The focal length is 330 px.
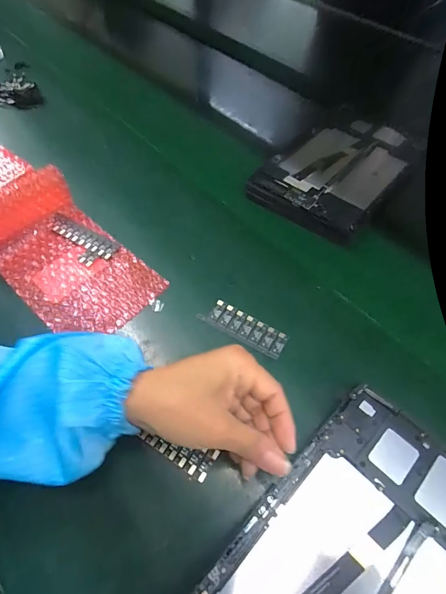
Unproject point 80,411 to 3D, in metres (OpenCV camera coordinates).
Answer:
(-0.086, 0.069, 0.201)

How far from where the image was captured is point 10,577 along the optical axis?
0.25 metres

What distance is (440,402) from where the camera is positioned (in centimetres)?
29.7

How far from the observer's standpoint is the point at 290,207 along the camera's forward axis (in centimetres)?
41.1

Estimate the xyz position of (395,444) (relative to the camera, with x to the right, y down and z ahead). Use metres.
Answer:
(0.135, 0.115, 0.262)

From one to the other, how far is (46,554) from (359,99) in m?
1.16

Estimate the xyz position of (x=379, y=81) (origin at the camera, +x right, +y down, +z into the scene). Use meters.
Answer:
(0.429, -0.591, 0.918)

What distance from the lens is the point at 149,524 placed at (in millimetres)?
263

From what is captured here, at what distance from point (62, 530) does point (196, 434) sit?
157 millimetres

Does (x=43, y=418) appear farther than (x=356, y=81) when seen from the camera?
No

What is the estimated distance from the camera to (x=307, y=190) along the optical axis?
42.3 cm

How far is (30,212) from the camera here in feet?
1.29

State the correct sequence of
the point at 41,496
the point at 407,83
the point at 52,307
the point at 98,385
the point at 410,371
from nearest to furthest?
the point at 98,385
the point at 41,496
the point at 410,371
the point at 52,307
the point at 407,83

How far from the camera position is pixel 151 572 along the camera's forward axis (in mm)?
248

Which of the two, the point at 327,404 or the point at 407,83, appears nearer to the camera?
the point at 327,404

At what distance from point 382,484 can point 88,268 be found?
1.131 ft

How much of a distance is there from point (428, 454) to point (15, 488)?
326mm

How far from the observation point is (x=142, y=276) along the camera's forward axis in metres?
0.37

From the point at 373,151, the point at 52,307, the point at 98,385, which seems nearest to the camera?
the point at 98,385

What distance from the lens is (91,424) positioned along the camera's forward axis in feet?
0.67

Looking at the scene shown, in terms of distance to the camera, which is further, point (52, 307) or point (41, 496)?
point (52, 307)

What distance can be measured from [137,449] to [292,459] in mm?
129

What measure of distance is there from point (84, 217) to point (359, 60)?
87.1cm
